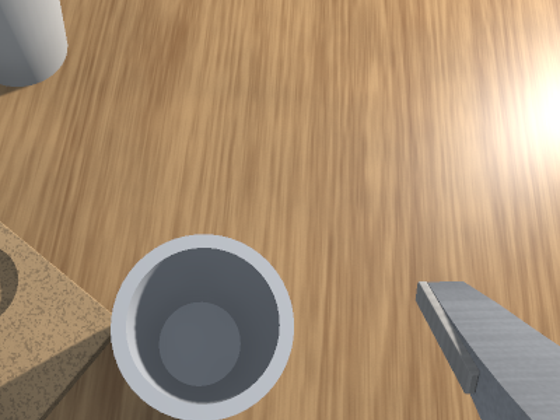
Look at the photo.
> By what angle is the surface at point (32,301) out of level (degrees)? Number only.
0
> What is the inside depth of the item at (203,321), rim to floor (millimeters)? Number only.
76
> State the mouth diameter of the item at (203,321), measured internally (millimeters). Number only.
52
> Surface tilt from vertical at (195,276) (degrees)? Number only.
5
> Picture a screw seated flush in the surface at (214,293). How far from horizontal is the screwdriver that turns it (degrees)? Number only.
10
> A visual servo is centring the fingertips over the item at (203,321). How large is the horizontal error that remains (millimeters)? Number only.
4
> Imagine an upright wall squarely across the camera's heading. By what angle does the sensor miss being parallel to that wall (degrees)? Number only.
68
